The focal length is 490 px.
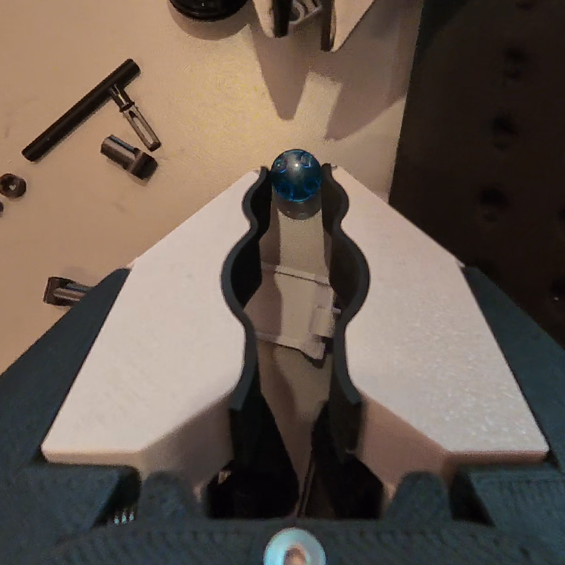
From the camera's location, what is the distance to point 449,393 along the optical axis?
7.2 cm

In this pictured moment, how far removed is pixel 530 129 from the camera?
134 millimetres

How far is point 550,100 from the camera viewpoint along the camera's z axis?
13.4 centimetres

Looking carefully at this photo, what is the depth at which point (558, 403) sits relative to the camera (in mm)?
70

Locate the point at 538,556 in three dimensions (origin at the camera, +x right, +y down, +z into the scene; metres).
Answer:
(0.026, 0.027, 0.053)

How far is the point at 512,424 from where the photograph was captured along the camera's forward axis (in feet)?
0.224

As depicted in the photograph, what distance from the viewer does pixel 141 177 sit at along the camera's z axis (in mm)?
155

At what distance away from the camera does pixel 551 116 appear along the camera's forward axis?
13.4cm

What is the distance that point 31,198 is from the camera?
160mm

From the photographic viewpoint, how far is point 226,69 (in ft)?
0.514

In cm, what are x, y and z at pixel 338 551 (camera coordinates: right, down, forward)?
(0.6, 2.7, 5.4)

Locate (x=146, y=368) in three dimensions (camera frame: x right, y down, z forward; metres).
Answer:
(-0.021, 0.012, 0.077)
